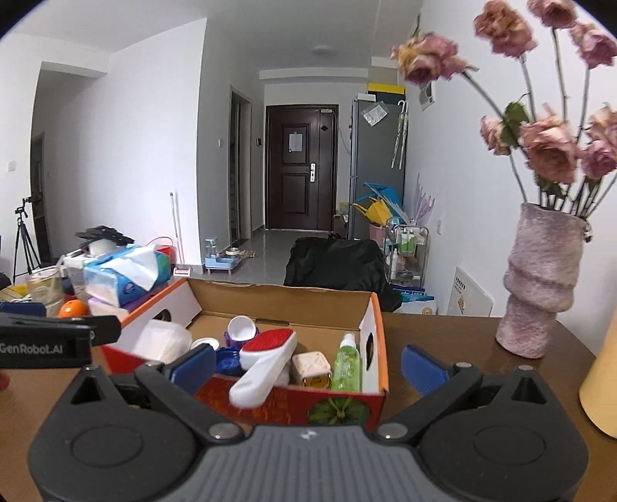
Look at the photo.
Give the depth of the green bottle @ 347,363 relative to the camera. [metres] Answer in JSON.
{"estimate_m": 0.335}
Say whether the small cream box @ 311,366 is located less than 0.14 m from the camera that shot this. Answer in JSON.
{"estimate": false}
